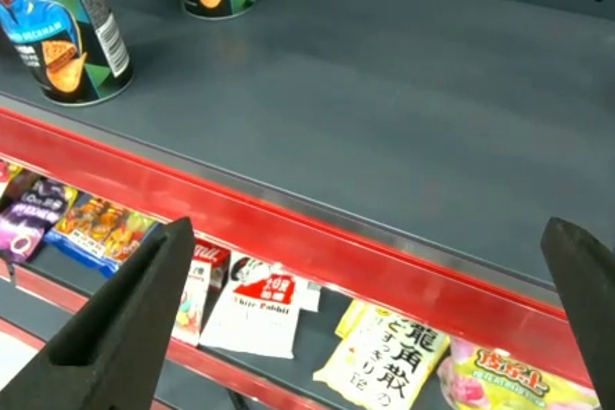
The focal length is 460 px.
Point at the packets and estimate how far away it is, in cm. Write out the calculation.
Pixel: (263, 305)
Edges: (219, 299), (297, 313)
Size in the image = √((297 − 219)² + (313 − 299)²) = 79 px
Actual size ≈ 11.8 cm
Distance = focal length × actual size ÷ size in the image = 460 × 11.8 ÷ 79 = 68.7 cm
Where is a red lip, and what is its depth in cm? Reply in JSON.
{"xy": [333, 243], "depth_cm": 26.4}
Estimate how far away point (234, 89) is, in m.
0.332
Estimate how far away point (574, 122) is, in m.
0.313
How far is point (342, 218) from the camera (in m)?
0.260
